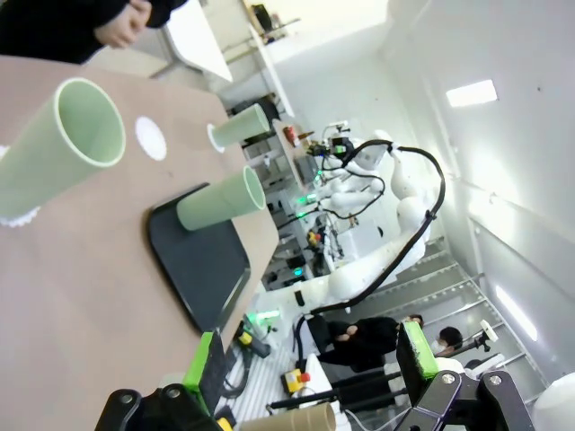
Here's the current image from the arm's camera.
<question>What margin of depth does the point at (484, 83) have over the point at (530, 56)? Answer in a sentence.</question>
<answer>It's 0.77 metres deeper.</answer>
<question>Please give distance of the point at (486, 136) from the point at (345, 228). Answer in a sentence.</question>
<answer>They're about 1.95 metres apart.</answer>
<question>Compare the point at (526, 249) with the point at (195, 316): which one is closer to the camera? Answer in a sentence.</question>
<answer>The point at (195, 316) sits closer.</answer>
<question>From this vantage point, how far off is the point at (496, 312)? Tell me briefly.</question>
<answer>3.90 metres.</answer>
<question>Measure how far the point at (484, 83) and the point at (526, 249) are from each other. Answer in a sentence.</question>
<answer>They're about 1.84 metres apart.</answer>
